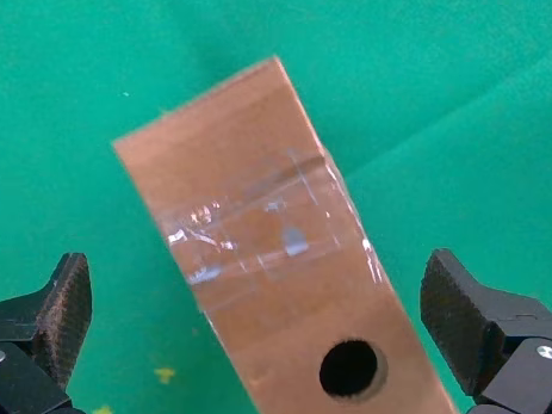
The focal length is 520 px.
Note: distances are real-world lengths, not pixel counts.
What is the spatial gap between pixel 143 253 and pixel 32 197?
0.282 ft

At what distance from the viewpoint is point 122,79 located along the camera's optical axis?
0.347 metres

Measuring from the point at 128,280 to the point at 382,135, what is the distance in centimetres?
20.8

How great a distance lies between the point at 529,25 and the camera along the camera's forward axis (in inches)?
15.28

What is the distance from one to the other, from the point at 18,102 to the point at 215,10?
0.146m

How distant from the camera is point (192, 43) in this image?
35.2cm

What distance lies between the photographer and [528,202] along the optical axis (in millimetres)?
400

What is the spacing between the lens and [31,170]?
0.344 metres

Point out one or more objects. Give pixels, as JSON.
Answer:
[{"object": "cardboard box", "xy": [276, 269]}]

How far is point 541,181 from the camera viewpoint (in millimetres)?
400

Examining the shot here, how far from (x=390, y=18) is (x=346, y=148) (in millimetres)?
92

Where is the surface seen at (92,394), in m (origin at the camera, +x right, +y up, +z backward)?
(-0.138, -0.141, -0.370)

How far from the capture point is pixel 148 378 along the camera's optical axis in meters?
0.375

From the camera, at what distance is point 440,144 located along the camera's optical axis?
387mm

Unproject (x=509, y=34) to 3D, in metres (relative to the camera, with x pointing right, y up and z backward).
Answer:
(0.161, 0.120, -0.386)
